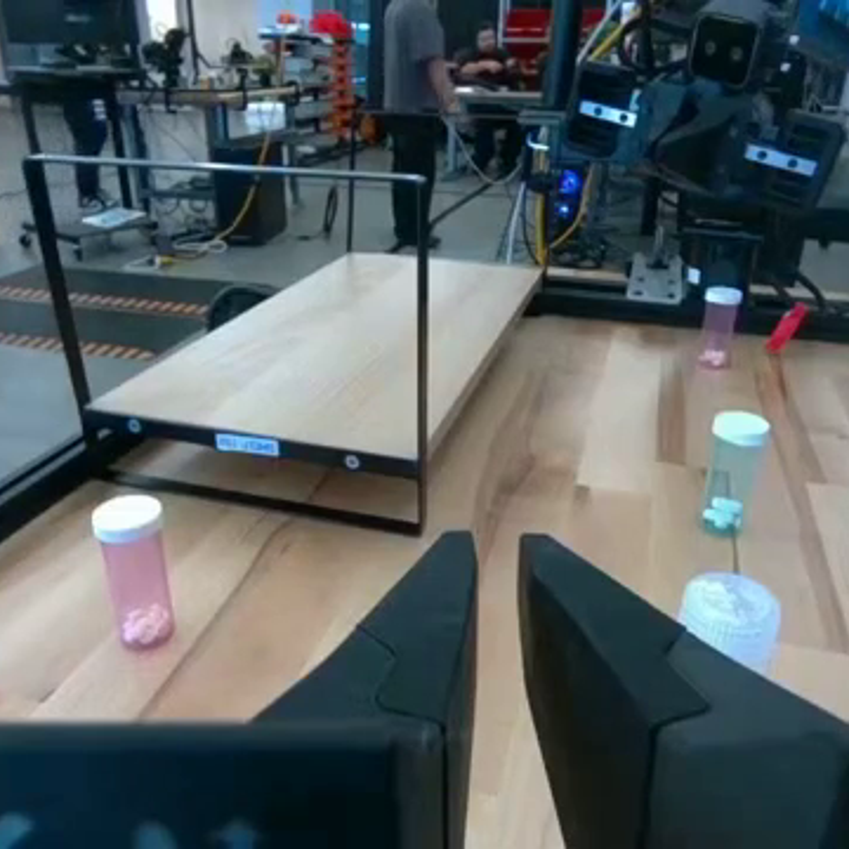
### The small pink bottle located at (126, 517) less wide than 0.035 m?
Yes

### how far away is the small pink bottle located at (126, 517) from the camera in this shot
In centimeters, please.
~31.4 cm

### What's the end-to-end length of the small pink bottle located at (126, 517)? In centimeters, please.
~6.5 cm

